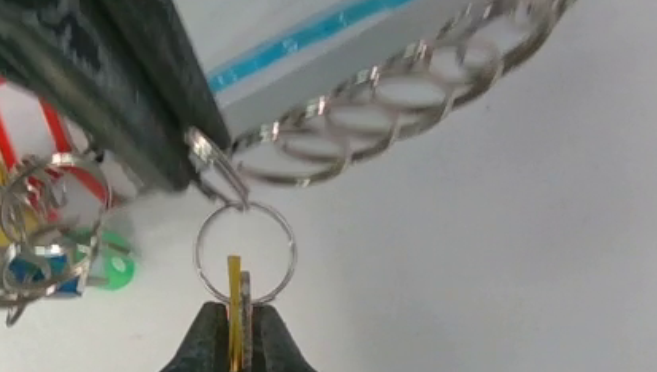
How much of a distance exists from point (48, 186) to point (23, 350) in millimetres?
61

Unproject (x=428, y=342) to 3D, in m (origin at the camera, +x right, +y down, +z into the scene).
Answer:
(0.041, 0.065, 0.288)

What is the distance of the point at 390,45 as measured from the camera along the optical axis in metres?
0.269

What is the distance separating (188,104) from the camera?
0.108 m

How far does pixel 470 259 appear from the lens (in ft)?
0.951

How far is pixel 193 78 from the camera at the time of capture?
0.106m

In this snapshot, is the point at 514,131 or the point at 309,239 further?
the point at 514,131

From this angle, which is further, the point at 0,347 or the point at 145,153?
the point at 0,347

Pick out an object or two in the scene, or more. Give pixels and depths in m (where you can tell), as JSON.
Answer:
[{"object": "green key", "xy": [116, 272], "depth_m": 0.239}, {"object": "small split ring", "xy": [244, 253]}, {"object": "red tag", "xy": [13, 118], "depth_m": 0.227}]

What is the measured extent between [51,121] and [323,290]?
0.395 feet

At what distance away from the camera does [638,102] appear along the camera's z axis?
0.308 metres

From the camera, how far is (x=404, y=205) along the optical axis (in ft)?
0.912

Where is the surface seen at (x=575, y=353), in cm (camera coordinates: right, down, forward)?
(10.8, 7.5, 31.1)

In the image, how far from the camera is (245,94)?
253mm

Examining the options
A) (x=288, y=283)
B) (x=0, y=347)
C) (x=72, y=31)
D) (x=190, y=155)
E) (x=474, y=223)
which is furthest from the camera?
(x=474, y=223)

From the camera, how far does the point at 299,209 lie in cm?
26.4

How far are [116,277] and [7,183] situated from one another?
50 millimetres

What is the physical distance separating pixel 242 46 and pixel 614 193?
0.173 m
